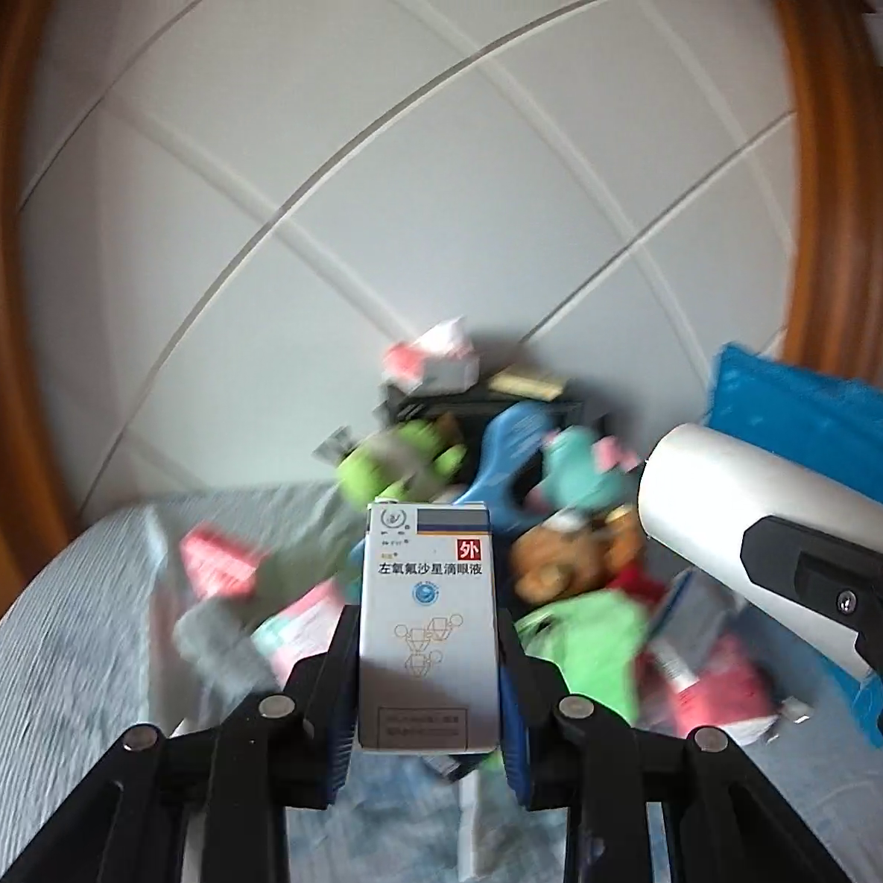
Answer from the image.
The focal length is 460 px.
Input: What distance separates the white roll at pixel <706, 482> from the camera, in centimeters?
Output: 12.0 cm
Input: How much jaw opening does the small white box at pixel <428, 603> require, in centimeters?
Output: 3.0 cm
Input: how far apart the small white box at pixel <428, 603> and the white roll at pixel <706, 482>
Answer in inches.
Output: 3.6 in
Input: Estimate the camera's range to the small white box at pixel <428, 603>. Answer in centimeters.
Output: 10.0 cm
